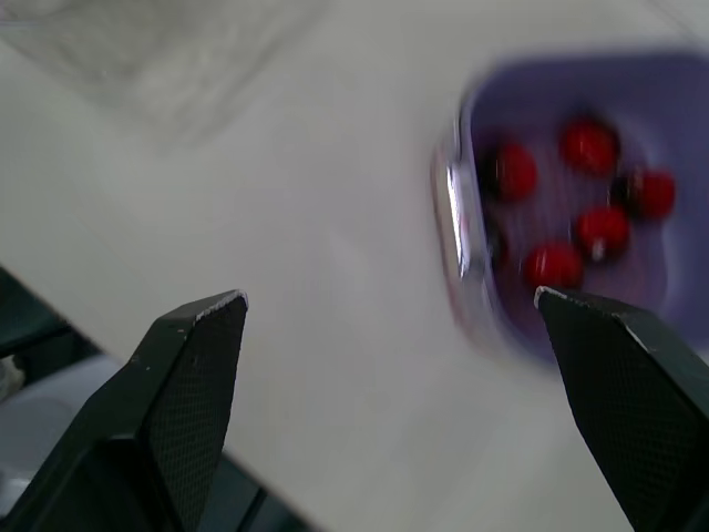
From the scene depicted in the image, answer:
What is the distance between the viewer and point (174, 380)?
0.062 meters

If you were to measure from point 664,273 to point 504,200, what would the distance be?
100 millimetres

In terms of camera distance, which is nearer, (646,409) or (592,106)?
(646,409)

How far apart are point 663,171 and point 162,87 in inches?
11.27

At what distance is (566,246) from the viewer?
242mm

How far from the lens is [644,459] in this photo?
2.61 inches

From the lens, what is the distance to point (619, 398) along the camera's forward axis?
71 millimetres

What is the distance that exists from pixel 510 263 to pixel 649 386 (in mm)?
183

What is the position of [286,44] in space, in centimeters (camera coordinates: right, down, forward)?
(-4.2, -13.5, 26.0)

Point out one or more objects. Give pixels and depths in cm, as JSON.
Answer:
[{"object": "colander", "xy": [575, 200], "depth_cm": 24.8}]

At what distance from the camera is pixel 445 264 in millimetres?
250

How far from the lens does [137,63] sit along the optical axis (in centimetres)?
25.1

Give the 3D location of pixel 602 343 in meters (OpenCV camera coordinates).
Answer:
(0.044, 0.013, 0.077)

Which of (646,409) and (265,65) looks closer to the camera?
(646,409)

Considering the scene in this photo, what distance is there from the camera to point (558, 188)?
248 millimetres

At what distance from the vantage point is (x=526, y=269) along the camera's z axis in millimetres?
240

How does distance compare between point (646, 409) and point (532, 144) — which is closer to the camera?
point (646, 409)

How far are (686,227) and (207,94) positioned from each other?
0.279 m
